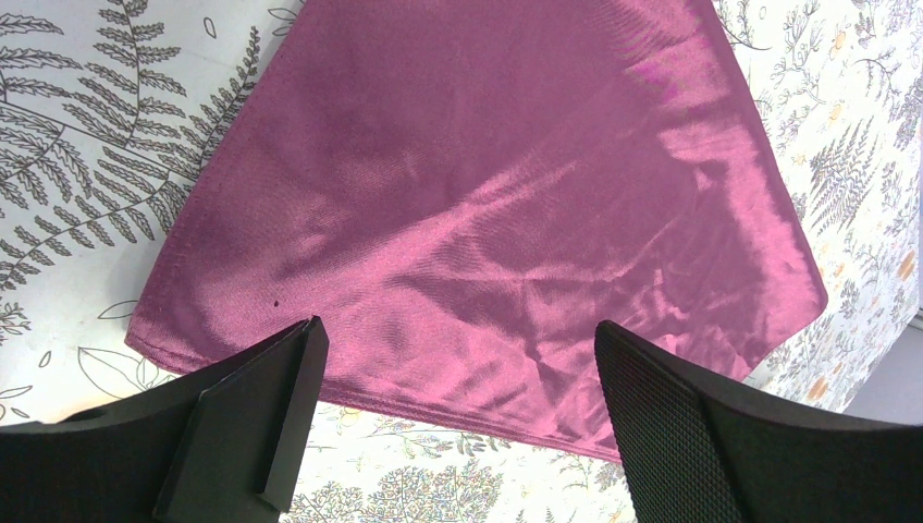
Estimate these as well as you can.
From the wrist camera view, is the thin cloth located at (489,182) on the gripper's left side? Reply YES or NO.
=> NO.
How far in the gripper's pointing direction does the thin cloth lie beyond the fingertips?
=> About 73 mm along the axis.
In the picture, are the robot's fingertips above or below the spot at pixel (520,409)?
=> The robot's fingertips appear above the spot at pixel (520,409) in the picture.
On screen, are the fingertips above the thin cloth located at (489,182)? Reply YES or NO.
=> NO.
